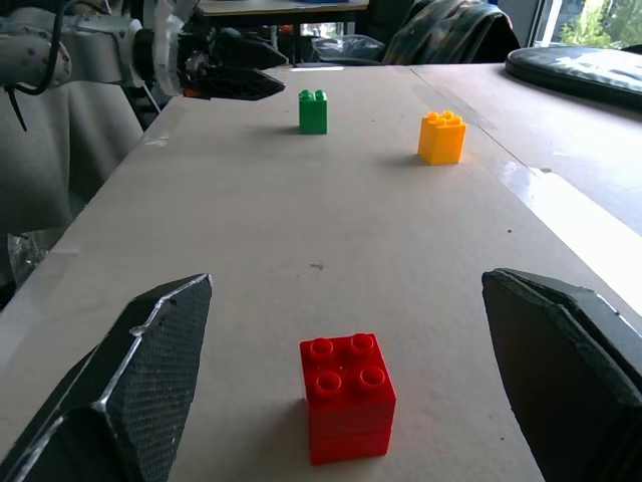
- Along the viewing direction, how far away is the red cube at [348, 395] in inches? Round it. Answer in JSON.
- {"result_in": 5}
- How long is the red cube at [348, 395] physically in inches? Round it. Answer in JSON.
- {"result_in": 2}
